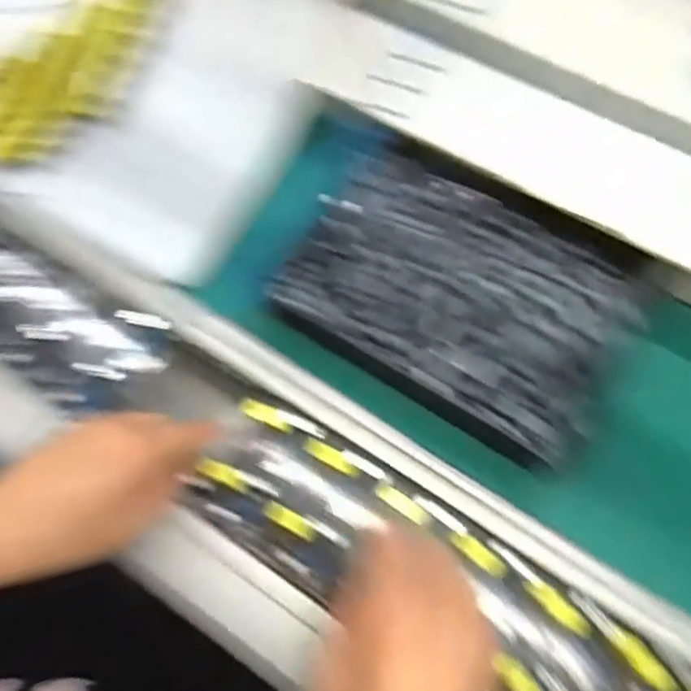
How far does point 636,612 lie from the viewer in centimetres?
32.8

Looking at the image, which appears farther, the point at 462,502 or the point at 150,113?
the point at 150,113

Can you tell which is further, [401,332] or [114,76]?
[114,76]

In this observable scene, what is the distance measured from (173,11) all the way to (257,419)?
325 millimetres

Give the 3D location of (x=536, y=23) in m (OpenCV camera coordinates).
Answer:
(0.234, -0.393, 0.702)

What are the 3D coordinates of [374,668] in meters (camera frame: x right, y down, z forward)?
(0.013, 0.149, 0.264)

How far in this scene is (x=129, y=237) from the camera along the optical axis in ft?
1.41

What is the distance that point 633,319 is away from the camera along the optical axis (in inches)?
15.14

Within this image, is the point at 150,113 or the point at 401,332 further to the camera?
the point at 150,113

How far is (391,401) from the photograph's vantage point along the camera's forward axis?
38.9cm

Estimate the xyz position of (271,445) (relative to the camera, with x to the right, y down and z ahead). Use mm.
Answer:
(-48, 64, 372)

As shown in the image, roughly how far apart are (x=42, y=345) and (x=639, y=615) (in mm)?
420

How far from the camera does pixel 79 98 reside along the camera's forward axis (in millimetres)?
450

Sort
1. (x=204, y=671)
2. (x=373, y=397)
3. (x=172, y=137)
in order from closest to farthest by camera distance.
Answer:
(x=373, y=397)
(x=172, y=137)
(x=204, y=671)

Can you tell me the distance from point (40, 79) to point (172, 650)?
506 millimetres

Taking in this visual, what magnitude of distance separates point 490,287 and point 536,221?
0.204ft

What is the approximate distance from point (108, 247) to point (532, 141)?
41.5cm

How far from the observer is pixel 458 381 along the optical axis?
1.176ft

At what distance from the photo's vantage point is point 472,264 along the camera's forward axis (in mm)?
406

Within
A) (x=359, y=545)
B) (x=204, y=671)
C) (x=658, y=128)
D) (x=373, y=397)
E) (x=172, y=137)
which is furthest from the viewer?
(x=658, y=128)

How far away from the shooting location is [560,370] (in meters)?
0.37

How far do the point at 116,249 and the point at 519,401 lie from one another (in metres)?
0.31

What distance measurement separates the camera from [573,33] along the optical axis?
0.69 meters
